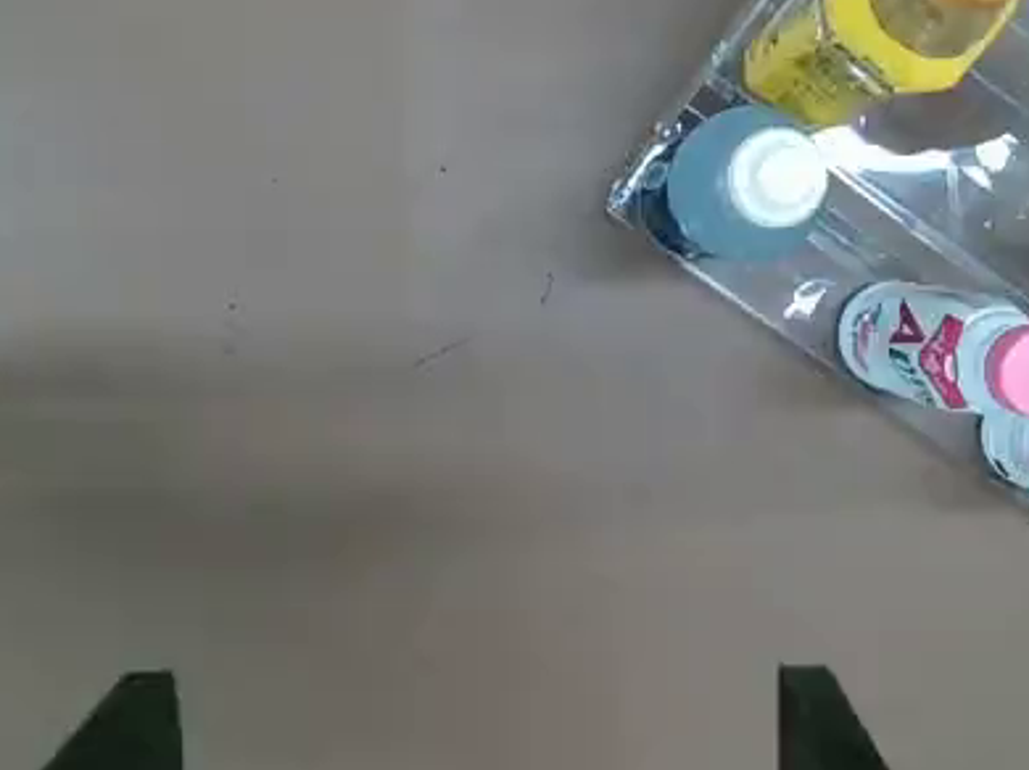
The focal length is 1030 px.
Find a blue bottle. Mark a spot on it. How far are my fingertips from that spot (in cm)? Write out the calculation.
Where the fingertips would meet: at (488, 675), depth ≈ 15.6 cm
Blue bottle: at (737, 193), depth ≈ 41.0 cm
Ahead = object depth - fingertip depth = 41.0 - 15.6 = 25.4 cm
Right of the fingertips ≈ 8.6 cm
Down from the fingertips ≈ -10.5 cm
Straight-line distance = √(ahead² + right² + down²) = √(25.4² + 8.6² + (-10.5)²) = 28.8 cm
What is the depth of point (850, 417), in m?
0.640
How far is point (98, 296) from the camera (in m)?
0.626
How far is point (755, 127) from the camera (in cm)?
41.9
